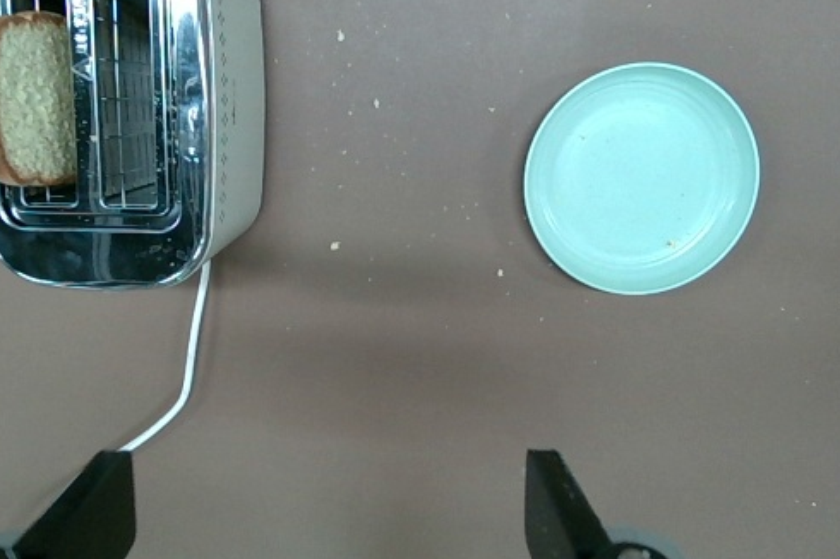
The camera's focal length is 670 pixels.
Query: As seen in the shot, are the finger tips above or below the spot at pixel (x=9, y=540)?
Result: In the shot, the finger tips are above the spot at pixel (x=9, y=540).
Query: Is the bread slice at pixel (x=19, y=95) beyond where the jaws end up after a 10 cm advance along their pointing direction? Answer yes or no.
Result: Yes.
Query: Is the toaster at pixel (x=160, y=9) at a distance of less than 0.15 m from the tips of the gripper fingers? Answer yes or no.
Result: No.
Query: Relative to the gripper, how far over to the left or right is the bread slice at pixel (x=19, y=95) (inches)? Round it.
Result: Close to 8 in left.
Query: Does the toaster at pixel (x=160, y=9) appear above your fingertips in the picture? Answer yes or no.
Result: Yes.
